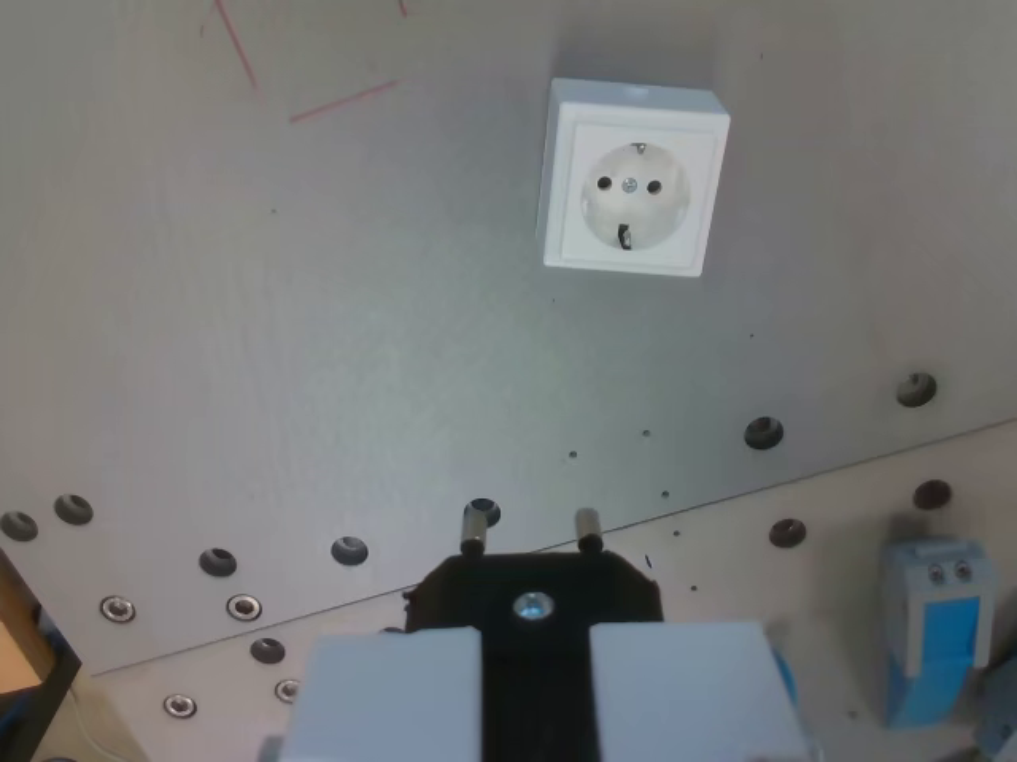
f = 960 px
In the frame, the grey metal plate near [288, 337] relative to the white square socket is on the left.
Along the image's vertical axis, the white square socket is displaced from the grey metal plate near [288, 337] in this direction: up.
